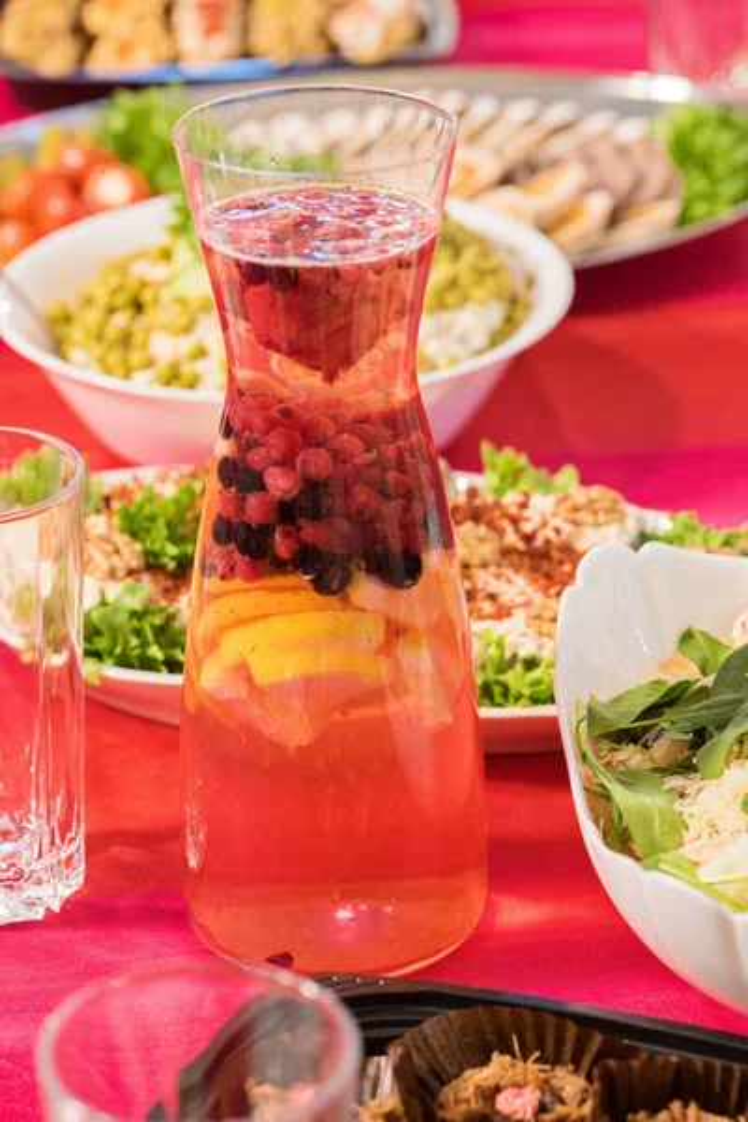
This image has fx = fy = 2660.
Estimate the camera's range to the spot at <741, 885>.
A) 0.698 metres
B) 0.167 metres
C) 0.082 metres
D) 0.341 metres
A) 0.698 metres
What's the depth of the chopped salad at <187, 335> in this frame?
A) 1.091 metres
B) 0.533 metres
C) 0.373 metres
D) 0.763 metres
A) 1.091 metres
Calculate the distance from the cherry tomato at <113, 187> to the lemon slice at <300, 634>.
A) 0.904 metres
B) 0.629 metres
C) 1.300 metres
B) 0.629 metres
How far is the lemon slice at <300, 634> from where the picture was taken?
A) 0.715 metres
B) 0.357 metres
A) 0.715 metres
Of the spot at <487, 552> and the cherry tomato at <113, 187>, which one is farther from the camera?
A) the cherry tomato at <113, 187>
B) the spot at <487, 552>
A) the cherry tomato at <113, 187>
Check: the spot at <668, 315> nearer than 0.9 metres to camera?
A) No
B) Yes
A) No
